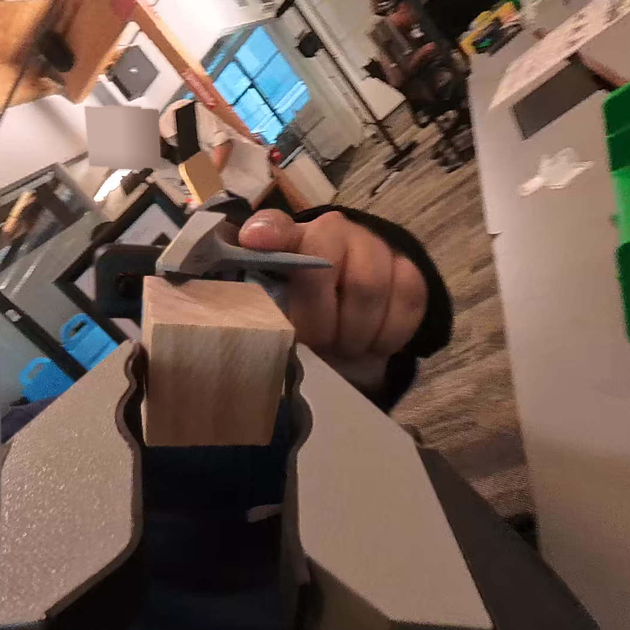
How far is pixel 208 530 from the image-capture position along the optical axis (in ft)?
1.266

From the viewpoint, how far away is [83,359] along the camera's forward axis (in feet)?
5.742

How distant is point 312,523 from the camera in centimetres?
7.4

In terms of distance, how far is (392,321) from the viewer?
0.238 metres

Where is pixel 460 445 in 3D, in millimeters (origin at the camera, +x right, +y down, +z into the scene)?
(417, 415, 1524)

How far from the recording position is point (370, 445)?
3.73 inches

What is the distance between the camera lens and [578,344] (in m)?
0.375

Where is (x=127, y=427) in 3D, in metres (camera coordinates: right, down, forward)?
(-0.040, 0.024, 0.093)

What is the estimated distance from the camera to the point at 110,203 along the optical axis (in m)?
4.504

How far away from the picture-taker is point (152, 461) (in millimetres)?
399

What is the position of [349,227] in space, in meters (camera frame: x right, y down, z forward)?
(0.012, -0.039, 0.251)

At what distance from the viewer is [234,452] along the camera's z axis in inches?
16.51
